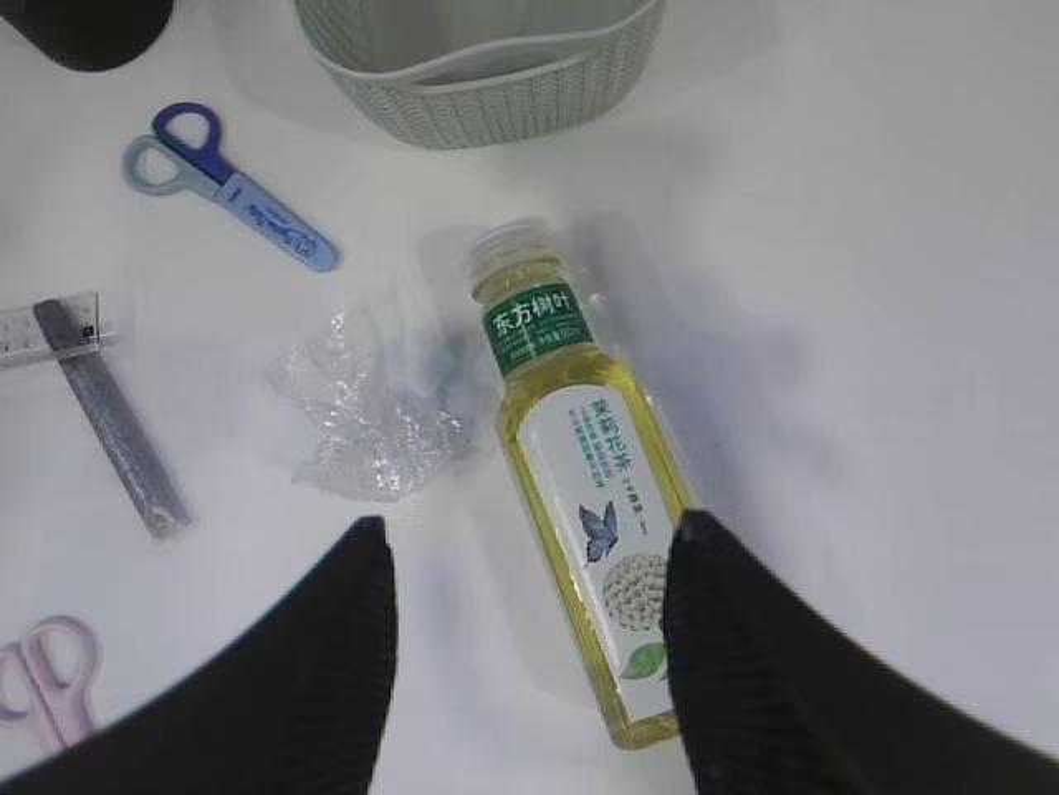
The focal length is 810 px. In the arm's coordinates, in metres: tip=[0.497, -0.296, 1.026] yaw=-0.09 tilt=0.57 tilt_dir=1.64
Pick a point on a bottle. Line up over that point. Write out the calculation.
Bottle: at (579, 497)
Going straight down, the gripper lands at: (565, 503)
Offset right in the picture ~ 0.006 m
Offset up in the picture ~ 0.003 m
Picture right, in the arm's axes = (cos(yaw), sin(yaw)) = (cos(-0.09), sin(-0.09)) = (0.996, -0.090)
Picture up, in the arm's axes = (-sin(yaw), cos(yaw)) = (0.090, 0.996)
Move = offset right * picture right + offset up * picture up = 0.006 * (0.996, -0.090) + 0.003 * (0.090, 0.996) = (0.006, 0.002) m
Goal = tip + move = (0.497, -0.296) + (0.006, 0.002) = (0.503, -0.294) m
Length of the move = sqrt(0.006**2 + 0.002**2) = 0.006 m
Lined up already (within 0.02 m)? 0.006 < 0.02, so yes
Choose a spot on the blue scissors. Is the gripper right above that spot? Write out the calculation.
Blue scissors: at (234, 186)
Going straight down, the gripper lands at: (565, 503)
Offset right in the picture ~ -0.160 m
Offset up in the picture ~ 0.151 m
Picture right, in the arm's axes = (cos(yaw), sin(yaw)) = (cos(-0.09), sin(-0.09)) = (0.996, -0.090)
Picture up, in the arm's axes = (-sin(yaw), cos(yaw)) = (0.090, 0.996)
Move = offset right * picture right + offset up * picture up = -0.160 * (0.996, -0.090) + 0.151 * (0.090, 0.996) = (-0.146, 0.165) m
Goal = tip + move = (0.497, -0.296) + (-0.146, 0.165) = (0.351, -0.131) m
Length of the move = sqrt((-0.146)**2 + 0.165**2) = 0.220 m
Lined up (within 0.02 m)? 0.220 >= 0.02, so no
